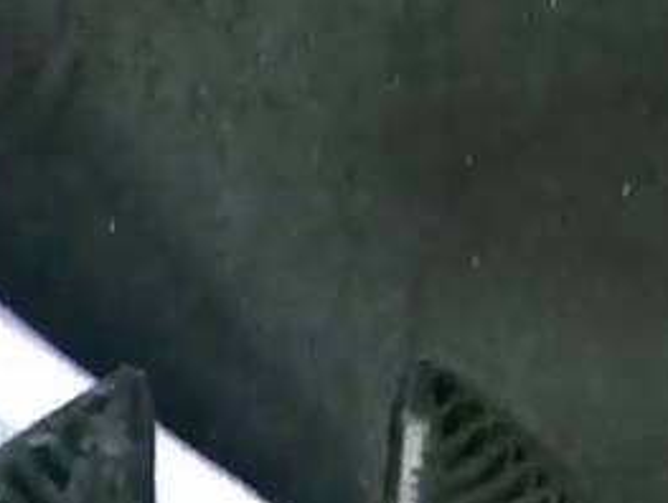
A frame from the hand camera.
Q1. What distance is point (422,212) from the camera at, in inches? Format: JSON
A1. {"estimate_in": 7.0}

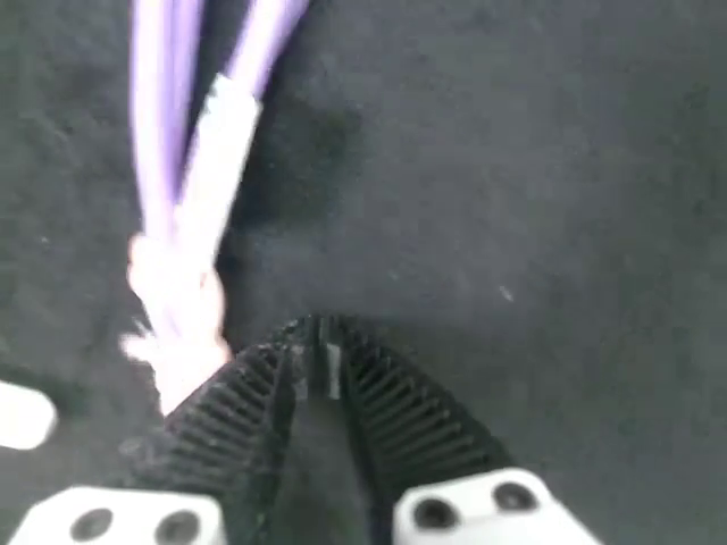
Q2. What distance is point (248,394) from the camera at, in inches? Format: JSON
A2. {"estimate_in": 4.0}

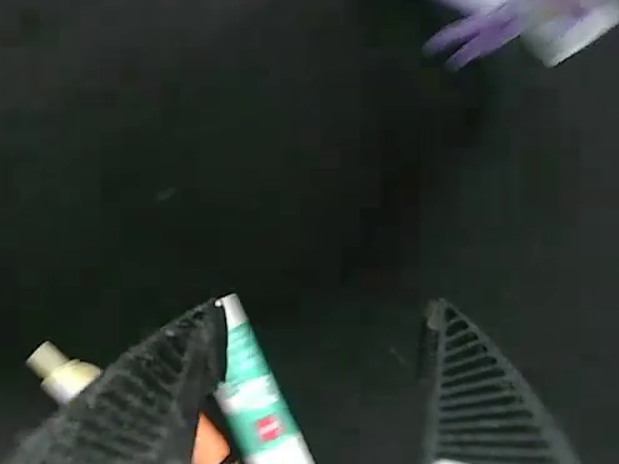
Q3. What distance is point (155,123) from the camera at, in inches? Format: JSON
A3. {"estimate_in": 9.6}

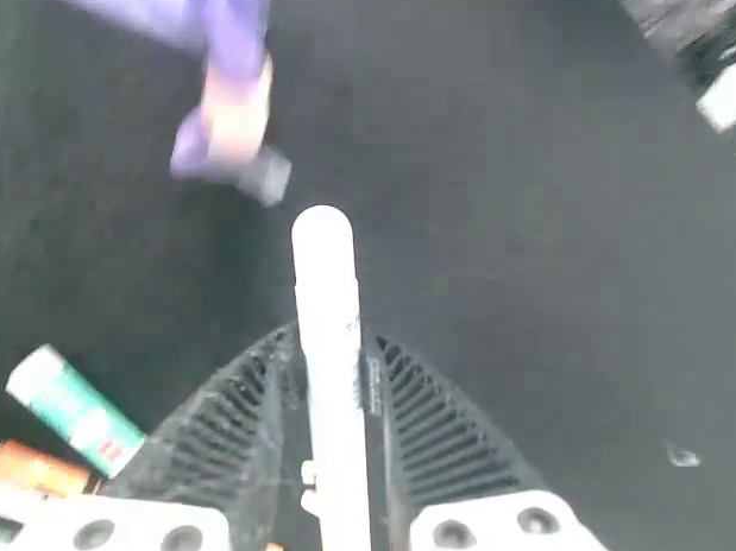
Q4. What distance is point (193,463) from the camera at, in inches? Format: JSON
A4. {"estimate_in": 3.5}

